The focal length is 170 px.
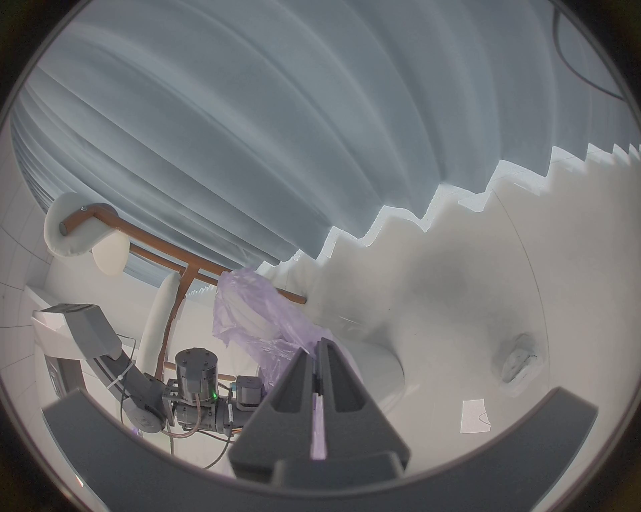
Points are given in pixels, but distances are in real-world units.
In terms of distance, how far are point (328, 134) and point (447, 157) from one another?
290 millimetres

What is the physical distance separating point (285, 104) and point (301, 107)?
0.109ft

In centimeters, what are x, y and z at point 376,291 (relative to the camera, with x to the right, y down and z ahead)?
(15.3, 9.5, 45.2)

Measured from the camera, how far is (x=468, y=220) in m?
0.341

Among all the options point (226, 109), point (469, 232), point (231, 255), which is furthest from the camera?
point (231, 255)

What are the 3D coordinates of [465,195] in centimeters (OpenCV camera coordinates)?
(39.3, -16.7, 36.3)

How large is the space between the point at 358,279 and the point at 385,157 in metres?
0.334

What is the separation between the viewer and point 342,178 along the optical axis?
405 millimetres

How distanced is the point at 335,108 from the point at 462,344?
53.5 cm

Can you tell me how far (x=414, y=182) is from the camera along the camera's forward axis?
1.106ft

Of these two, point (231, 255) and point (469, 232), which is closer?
point (469, 232)

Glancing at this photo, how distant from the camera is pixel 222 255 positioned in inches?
31.18

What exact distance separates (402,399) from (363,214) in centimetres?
48.6

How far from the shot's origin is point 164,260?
51.2 centimetres

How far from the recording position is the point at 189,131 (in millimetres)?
296

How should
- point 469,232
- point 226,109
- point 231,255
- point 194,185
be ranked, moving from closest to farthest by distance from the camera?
point 226,109
point 469,232
point 194,185
point 231,255

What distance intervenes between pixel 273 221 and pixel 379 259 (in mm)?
329

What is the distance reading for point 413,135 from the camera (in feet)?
0.896

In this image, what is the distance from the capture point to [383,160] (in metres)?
0.332

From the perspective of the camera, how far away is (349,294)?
1.655 feet

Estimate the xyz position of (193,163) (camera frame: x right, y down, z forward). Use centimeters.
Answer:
(-31.1, -23.0, 33.3)

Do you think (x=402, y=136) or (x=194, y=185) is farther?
(x=194, y=185)

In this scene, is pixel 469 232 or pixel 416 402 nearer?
pixel 416 402
